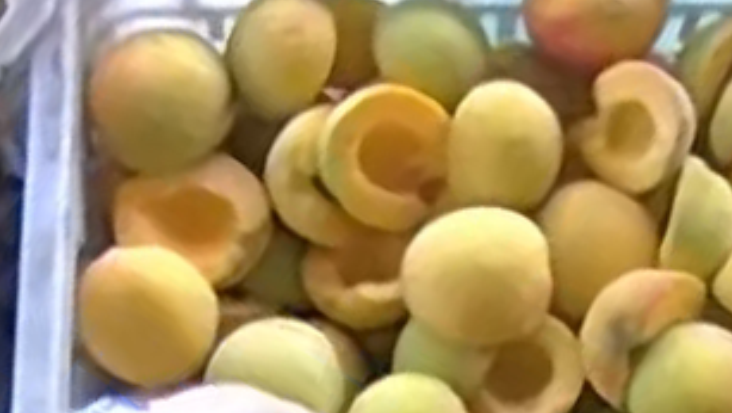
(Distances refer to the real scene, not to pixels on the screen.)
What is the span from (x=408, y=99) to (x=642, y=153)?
107 millimetres

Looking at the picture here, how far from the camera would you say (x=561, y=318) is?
0.641 meters

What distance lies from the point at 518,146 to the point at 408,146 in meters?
0.048

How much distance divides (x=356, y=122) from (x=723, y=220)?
165 mm

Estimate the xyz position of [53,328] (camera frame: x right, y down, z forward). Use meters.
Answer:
(-0.126, 0.049, 0.601)

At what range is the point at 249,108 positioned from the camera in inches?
26.23

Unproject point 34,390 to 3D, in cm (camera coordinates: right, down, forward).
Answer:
(-13.2, 7.3, 58.9)

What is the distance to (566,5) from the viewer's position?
666 millimetres

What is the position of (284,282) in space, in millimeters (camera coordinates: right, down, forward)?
(-37, 35, 673)

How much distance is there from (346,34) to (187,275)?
0.437ft

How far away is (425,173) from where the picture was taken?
2.178 ft

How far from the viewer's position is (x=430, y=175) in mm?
664

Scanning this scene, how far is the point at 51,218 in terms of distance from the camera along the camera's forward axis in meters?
0.606

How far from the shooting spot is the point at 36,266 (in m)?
0.602

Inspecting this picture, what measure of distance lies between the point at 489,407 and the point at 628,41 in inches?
7.03

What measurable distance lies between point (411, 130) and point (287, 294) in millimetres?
95

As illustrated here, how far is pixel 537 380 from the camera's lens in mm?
627

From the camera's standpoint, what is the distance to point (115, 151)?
2.152 feet
